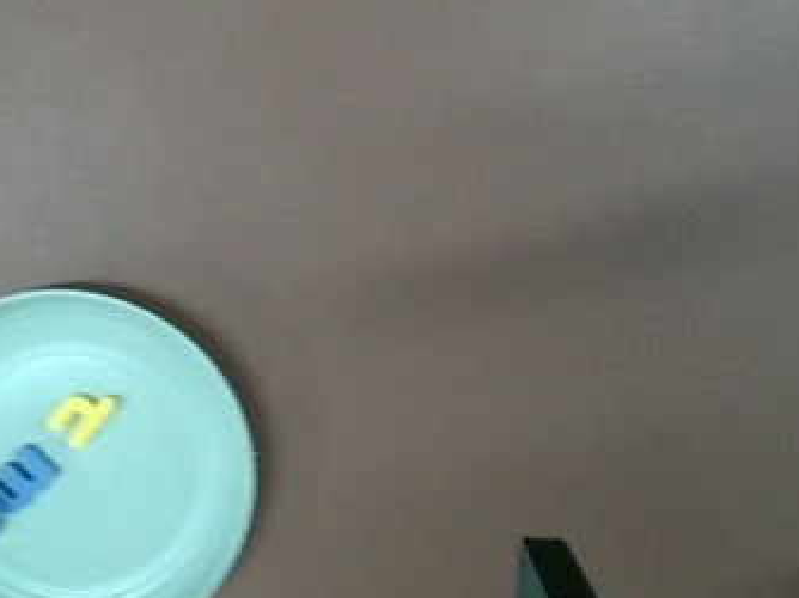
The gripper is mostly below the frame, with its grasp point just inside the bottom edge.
(1) What is the lateral distance, with direction, from the gripper tips to the green plate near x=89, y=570? Give it in millimetres.
Solution: 110 left
(2) Moving forward 200 millimetres along where it's aimed, does the hand stay short of the green plate?
Solution: yes
